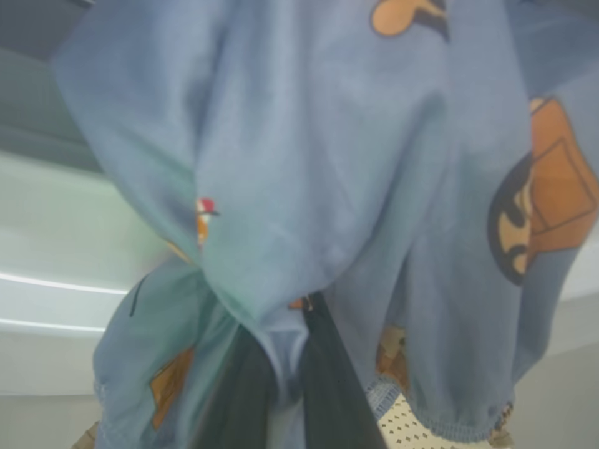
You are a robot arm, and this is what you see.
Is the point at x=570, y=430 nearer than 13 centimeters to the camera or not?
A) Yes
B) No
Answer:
B
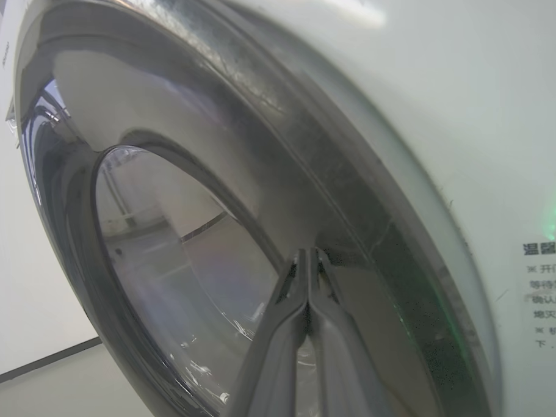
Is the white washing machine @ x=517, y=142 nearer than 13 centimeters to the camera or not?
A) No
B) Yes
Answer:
B
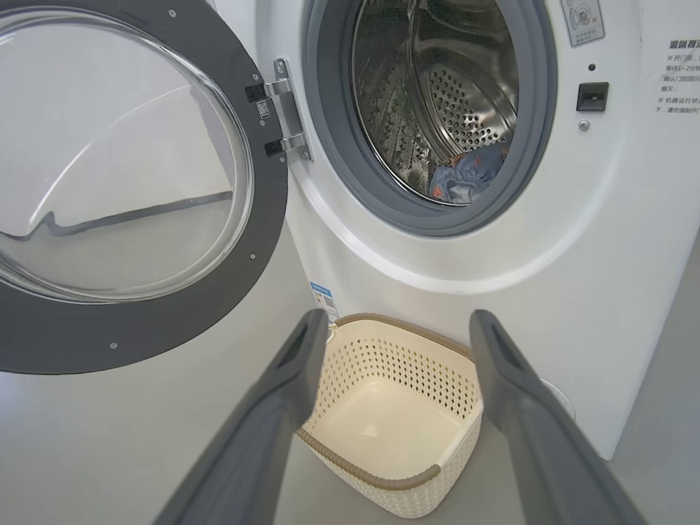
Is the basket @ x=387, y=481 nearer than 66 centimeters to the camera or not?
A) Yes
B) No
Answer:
A
